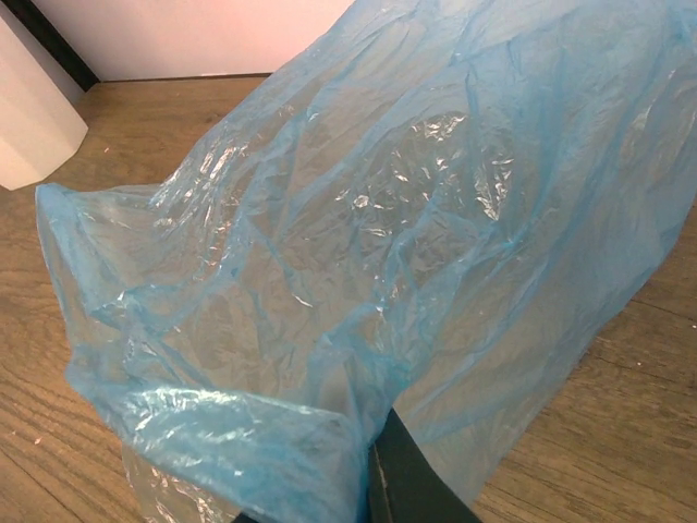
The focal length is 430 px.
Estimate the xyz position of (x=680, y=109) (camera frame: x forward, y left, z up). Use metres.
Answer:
(0.264, -0.209, 0.095)

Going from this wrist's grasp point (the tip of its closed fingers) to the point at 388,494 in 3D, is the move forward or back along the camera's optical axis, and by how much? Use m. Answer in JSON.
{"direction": "back", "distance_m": 0.038}

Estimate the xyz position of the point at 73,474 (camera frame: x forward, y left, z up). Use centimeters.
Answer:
(33.3, 21.6, -16.9)

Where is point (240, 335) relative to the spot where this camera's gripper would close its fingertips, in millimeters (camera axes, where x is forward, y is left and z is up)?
(159, 65, -10)

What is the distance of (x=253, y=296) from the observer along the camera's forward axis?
26.2 cm

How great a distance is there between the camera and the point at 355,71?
1.028ft

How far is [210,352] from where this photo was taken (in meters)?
0.254

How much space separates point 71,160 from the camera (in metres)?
0.649

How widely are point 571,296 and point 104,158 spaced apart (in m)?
0.638

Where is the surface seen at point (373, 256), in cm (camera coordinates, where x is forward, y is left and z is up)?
(26.2, -1.6, 0.3)

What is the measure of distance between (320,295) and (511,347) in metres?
0.113

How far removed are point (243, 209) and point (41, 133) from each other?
520 mm

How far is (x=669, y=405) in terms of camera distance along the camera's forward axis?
23.6cm

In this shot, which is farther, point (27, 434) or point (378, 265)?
point (27, 434)

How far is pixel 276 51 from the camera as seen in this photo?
59.9 cm

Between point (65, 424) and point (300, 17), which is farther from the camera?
point (300, 17)

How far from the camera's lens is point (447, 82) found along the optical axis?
29.6 cm

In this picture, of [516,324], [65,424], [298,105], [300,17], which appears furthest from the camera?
[300,17]

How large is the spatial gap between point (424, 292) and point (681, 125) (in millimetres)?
193

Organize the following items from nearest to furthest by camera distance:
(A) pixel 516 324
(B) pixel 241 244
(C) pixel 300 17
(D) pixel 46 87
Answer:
(A) pixel 516 324, (B) pixel 241 244, (C) pixel 300 17, (D) pixel 46 87

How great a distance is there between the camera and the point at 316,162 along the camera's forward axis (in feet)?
0.959

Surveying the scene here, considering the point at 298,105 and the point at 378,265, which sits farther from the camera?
the point at 298,105

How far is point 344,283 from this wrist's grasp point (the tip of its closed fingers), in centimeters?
16.6

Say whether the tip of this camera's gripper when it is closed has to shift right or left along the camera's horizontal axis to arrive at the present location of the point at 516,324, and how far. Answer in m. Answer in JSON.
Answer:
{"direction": "right", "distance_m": 0.095}

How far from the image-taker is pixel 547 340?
24.1cm

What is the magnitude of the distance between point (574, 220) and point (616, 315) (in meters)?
0.074

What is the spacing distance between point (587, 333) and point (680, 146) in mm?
130
